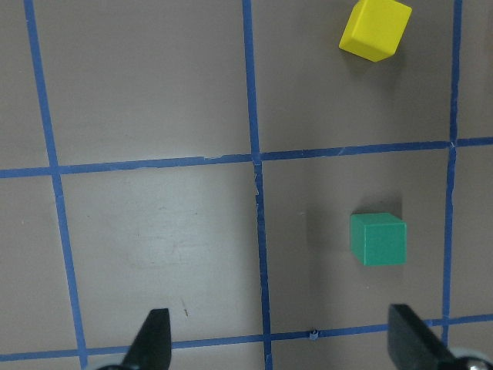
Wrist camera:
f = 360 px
how far away is the green block from the camera in this shot
Use cm. Number only. 40.3
Check whether the green block measures more than 3 cm from side to side. Yes
